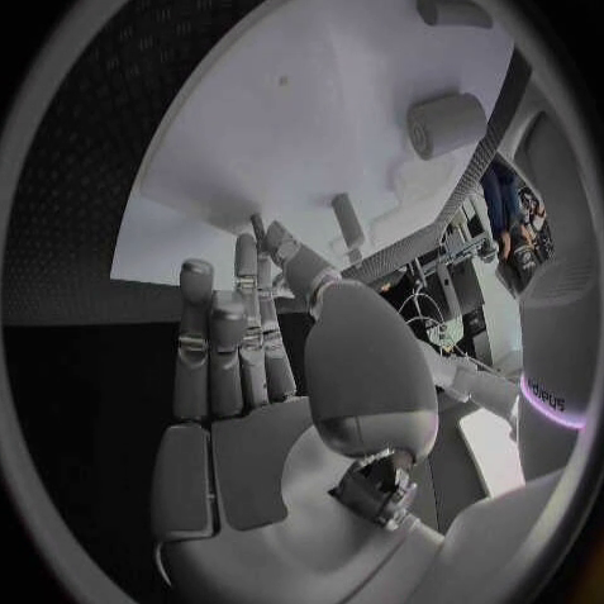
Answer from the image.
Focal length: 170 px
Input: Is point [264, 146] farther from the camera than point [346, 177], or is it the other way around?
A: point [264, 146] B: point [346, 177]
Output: B: point [346, 177]
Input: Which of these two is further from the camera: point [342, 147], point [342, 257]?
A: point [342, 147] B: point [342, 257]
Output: B: point [342, 257]
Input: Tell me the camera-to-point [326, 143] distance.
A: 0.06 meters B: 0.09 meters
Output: B: 0.09 meters
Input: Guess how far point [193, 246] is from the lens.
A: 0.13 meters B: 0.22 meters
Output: A: 0.13 meters
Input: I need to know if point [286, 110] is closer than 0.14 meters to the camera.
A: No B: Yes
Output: B: Yes
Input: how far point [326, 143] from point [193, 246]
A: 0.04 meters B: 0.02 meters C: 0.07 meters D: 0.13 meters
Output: D: 0.13 meters
